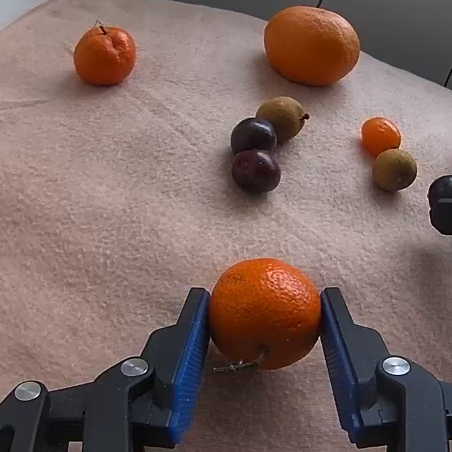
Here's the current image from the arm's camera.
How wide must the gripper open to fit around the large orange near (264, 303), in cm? 3.3 centimeters.
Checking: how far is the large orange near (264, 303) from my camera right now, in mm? 100 millimeters.
